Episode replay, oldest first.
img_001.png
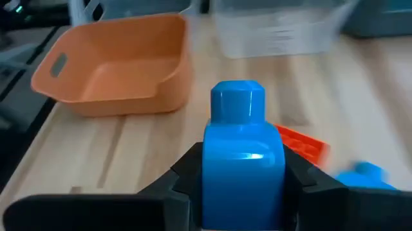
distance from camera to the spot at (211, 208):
7.9 cm
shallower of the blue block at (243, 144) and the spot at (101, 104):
the blue block at (243, 144)
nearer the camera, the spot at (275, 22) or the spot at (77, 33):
the spot at (77, 33)
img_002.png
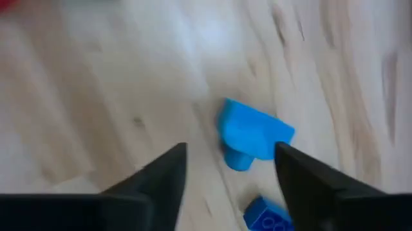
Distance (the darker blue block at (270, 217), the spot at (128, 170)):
15.0 cm
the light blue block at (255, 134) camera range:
18.5 cm
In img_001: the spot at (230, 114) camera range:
8.9 cm
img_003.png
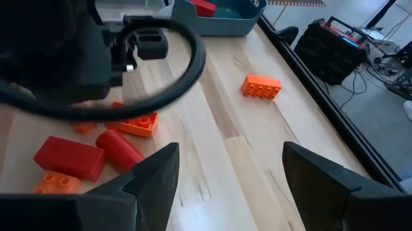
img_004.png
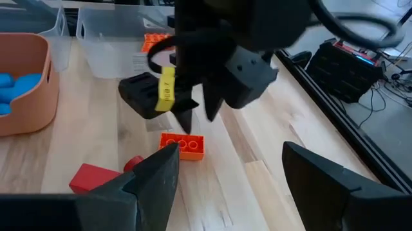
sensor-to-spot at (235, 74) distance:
19.1 cm
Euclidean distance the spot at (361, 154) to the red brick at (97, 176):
42.6 cm
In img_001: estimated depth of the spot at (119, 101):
27.5 cm
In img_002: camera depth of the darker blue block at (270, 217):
21.3 cm
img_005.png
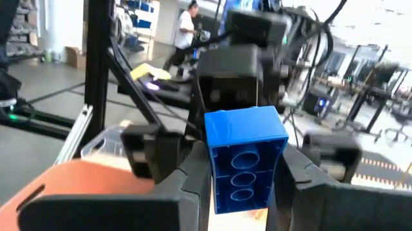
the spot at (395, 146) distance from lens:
413.1 cm
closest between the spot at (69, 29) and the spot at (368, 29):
the spot at (69, 29)
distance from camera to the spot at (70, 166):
32.6 cm
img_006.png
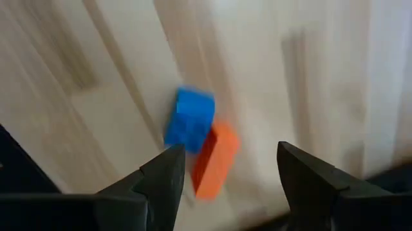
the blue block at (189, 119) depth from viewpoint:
16.6 cm
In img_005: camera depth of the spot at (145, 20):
434.2 cm
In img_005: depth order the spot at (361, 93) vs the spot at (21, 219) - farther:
the spot at (361, 93)
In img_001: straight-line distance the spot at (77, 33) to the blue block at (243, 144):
36.9 cm
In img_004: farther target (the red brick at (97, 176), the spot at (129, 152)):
the spot at (129, 152)
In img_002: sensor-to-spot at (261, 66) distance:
19.5 cm
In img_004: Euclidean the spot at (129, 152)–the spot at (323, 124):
36.3 cm
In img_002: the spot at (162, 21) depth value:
17.4 cm
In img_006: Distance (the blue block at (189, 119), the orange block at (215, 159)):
4.1 cm
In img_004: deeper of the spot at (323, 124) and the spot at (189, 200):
the spot at (323, 124)
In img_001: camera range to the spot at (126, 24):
32.9 cm
